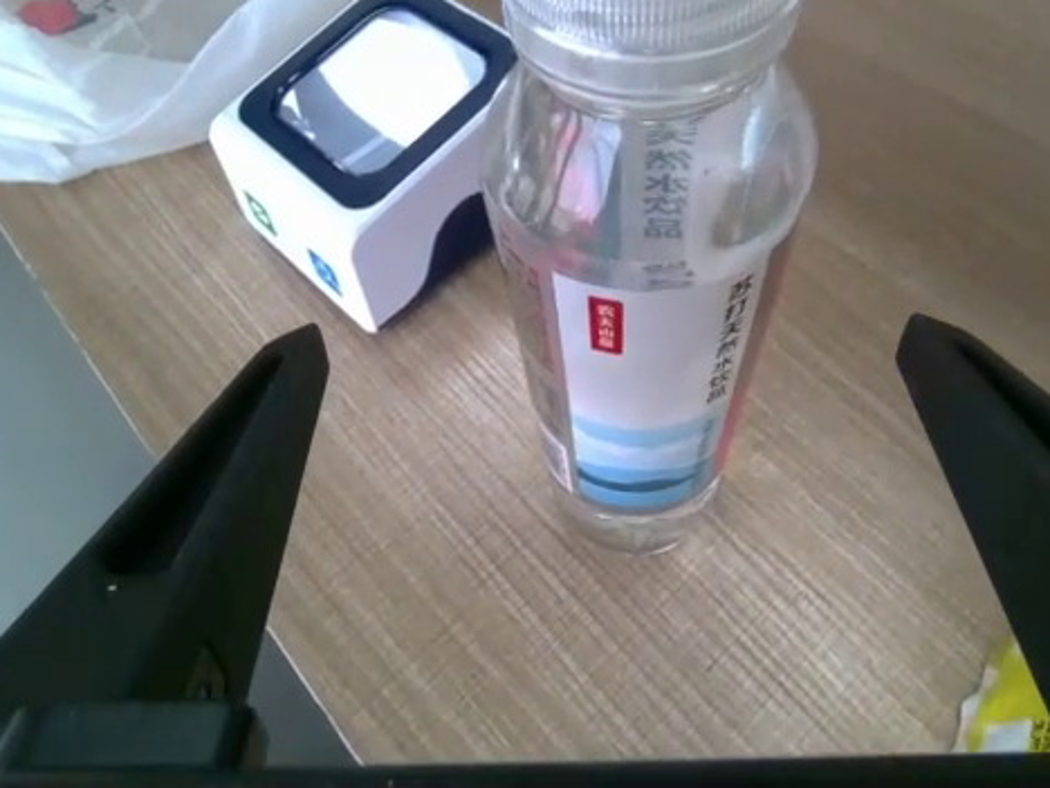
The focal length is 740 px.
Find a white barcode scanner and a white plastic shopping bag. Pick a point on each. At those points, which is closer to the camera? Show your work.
White barcode scanner: pixel (346, 144), depth ≈ 26.3 cm
White plastic shopping bag: pixel (52, 79), depth ≈ 29.8 cm
Compare the depths: 26.3 < 29.8
Closer to the camera: white barcode scanner
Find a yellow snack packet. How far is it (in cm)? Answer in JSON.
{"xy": [1006, 721], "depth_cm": 18.7}
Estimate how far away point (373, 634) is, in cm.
23.9
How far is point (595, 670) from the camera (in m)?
0.228
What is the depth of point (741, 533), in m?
0.243
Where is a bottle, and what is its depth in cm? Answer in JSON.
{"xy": [651, 156], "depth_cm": 9.6}
